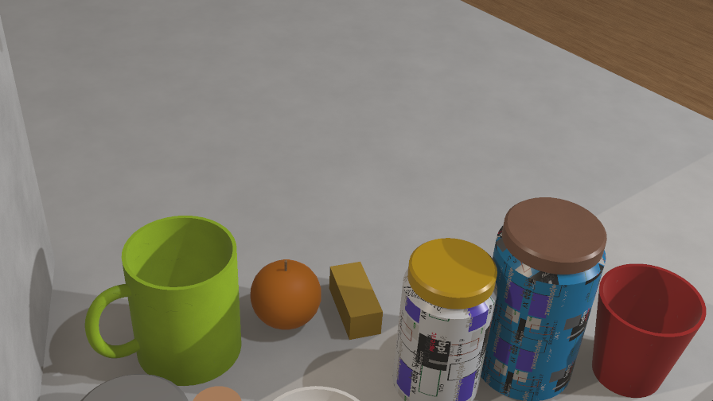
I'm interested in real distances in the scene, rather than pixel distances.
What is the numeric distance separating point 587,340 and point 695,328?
0.12m

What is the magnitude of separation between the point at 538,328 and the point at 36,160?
22.29 inches

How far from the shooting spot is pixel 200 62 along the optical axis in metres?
1.09

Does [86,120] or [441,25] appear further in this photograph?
[441,25]

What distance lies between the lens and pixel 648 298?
0.71m

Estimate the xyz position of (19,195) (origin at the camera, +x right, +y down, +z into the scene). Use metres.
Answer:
(-0.254, -0.004, 0.650)

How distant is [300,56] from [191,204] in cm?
33.3

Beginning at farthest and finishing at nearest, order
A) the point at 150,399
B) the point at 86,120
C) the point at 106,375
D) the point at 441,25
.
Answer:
the point at 441,25, the point at 86,120, the point at 106,375, the point at 150,399

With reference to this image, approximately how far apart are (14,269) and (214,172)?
322mm

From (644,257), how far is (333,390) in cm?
35.6

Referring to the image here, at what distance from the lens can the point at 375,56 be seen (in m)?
1.13

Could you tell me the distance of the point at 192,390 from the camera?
678 mm

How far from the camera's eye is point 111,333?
0.72 meters

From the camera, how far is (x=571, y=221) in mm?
626

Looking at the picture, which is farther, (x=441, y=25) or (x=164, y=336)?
(x=441, y=25)

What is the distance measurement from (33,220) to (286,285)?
0.21 meters

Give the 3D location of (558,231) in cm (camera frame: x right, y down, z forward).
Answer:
(14.4, 2.2, 61.7)

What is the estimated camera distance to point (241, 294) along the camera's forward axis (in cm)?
76.5

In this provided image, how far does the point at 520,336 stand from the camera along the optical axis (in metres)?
0.64

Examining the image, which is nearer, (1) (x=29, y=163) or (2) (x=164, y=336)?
(2) (x=164, y=336)

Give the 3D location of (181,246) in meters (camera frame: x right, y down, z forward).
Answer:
(-0.143, 0.037, 0.700)

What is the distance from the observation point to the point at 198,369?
0.67 m

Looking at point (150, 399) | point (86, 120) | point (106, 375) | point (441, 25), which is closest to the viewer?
point (150, 399)
